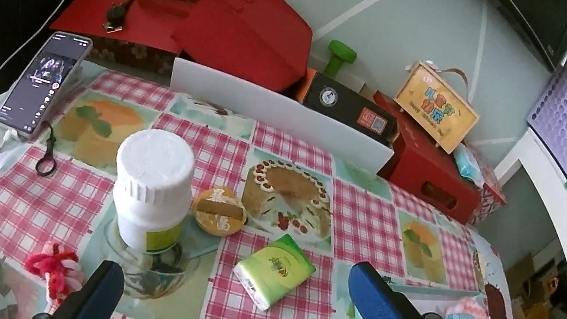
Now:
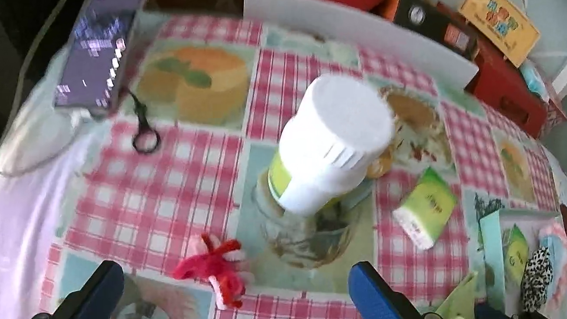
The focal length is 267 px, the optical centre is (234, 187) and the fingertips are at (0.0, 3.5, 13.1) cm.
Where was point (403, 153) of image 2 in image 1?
[266, 220]
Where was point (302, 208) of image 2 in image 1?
[132, 242]
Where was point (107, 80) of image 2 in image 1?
[37, 112]
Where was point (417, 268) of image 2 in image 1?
out of view
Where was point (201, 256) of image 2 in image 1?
[43, 255]
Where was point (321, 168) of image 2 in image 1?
[128, 201]
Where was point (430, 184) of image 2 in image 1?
[279, 248]
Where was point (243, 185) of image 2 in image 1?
[101, 218]
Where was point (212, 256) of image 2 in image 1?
[52, 258]
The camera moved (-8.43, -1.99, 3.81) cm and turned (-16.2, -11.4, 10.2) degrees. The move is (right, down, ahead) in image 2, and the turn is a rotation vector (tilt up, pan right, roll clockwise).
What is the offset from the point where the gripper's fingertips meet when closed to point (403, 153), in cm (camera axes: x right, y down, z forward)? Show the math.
Match in image 1: (266, 220)
Lens distortion: too large to triangulate
Estimated depth ≈ 23.2 cm
Right of the camera ≈ 17.3 cm
Down from the camera ≈ -3.5 cm
Offset = (right, down, depth) − fingertips = (17.3, -3.5, 23.2) − (0.0, 3.5, 13.1) = (17.3, -7.0, 10.1) cm
Between the fingers? no
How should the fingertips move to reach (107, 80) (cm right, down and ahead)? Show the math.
Match in image 1: (37, 112)
Lens distortion: too large to triangulate
Estimated depth ≈ 22.8 cm
Right of the camera ≈ -12.6 cm
Down from the camera ≈ -10.6 cm
Offset = (right, down, depth) − fingertips = (-12.6, -10.6, 22.8) − (0.0, 3.5, 13.1) = (-12.6, -14.1, 9.7) cm
Between the fingers? no
